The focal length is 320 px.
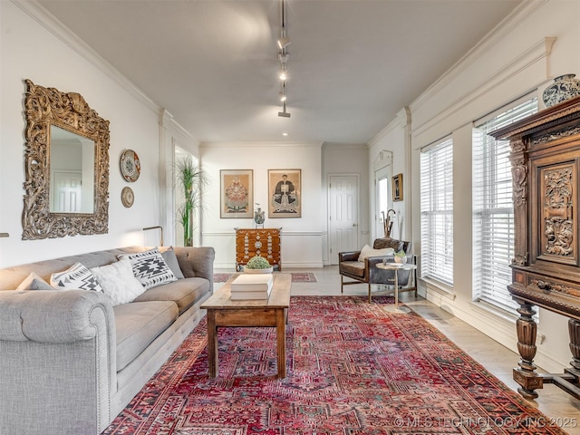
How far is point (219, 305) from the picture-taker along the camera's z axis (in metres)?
2.25

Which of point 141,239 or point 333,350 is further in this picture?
point 141,239

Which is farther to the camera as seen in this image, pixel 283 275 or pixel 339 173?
pixel 339 173

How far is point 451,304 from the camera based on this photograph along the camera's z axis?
3.70m

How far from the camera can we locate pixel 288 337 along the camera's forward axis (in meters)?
2.98

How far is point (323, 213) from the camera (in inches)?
298

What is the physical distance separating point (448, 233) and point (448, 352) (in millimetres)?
1683

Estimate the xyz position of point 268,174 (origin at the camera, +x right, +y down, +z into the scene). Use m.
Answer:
(-0.48, -0.97, 7.20)

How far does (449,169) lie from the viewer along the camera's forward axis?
12.5 ft

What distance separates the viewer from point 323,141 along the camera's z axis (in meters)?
7.11

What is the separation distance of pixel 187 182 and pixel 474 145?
13.7 ft

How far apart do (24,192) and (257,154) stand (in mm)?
5131

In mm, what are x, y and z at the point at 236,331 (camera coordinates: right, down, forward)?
(-522, 1121, 3143)

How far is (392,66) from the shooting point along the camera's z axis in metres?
3.53

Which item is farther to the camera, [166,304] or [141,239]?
[141,239]

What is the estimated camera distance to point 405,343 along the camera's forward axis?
2.80 metres

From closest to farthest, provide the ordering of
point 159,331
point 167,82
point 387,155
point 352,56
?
point 159,331
point 352,56
point 167,82
point 387,155

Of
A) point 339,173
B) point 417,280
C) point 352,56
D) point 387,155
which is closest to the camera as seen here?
point 352,56

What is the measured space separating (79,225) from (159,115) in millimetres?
2547

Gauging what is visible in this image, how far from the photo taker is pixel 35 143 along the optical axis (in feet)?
8.10

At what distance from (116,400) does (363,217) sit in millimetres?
6582

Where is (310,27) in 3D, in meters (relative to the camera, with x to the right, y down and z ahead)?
(0.18, -1.65, 2.77)

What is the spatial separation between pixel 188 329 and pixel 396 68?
11.6ft
